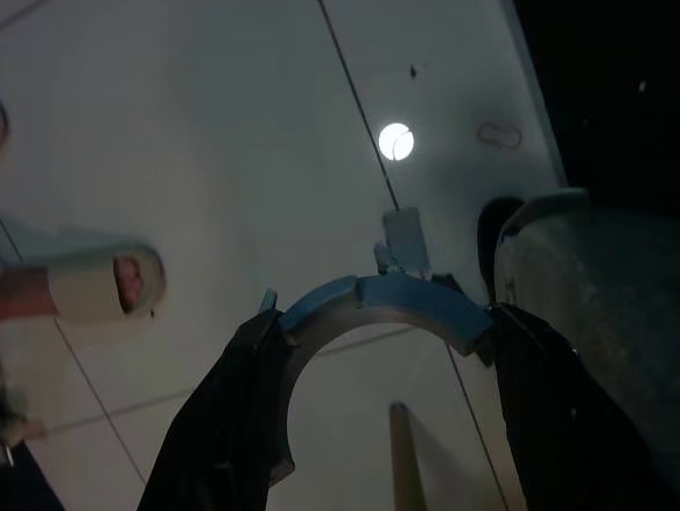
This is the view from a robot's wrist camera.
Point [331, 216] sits 66.2 centimeters from the camera.
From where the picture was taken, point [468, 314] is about 9.8 centimeters away.
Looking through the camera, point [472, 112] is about 59.5 centimeters away.
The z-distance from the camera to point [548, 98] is 57.0 centimeters.
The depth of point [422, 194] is 63.1 centimeters.
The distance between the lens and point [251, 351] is 8.7 centimeters.
